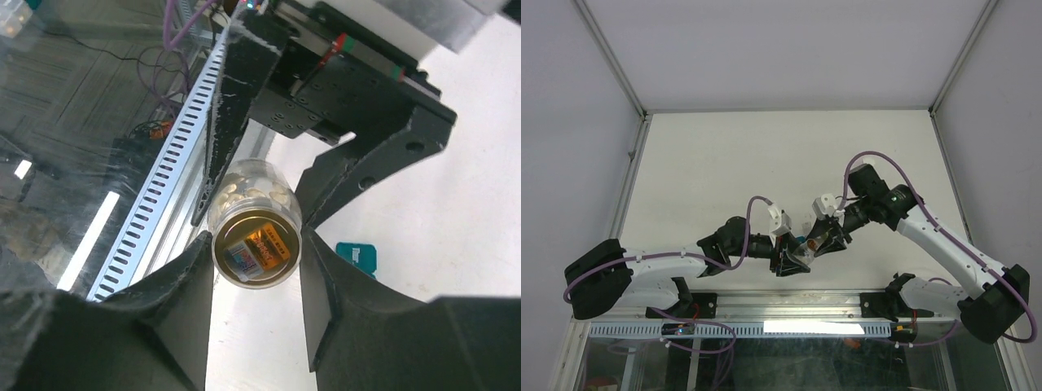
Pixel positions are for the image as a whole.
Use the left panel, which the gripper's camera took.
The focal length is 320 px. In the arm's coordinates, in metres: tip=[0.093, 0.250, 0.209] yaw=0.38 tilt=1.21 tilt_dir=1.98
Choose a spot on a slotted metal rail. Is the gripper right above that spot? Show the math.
Slotted metal rail: at (163, 171)
Where the gripper would land: (258, 235)
Error right in the picture: about -0.133 m
Error up in the picture: about 0.121 m
Picture right, in the arm's axes = (cos(yaw), sin(yaw)) = (cos(0.38), sin(0.38)) = (0.929, 0.371)
Picture up, in the arm's axes = (-sin(yaw), cos(yaw)) = (-0.371, 0.929)
Move = error right * picture right + error up * picture up = -0.133 * (0.929, 0.371) + 0.121 * (-0.371, 0.929) = (-0.168, 0.063) m
Target = tip + move = (0.093, 0.250) + (-0.168, 0.063) = (-0.075, 0.313) m
Length of the move = sqrt((-0.168)^2 + 0.063^2) = 0.179 m
Lined up (within 0.02 m)? 0.179 >= 0.02, so no
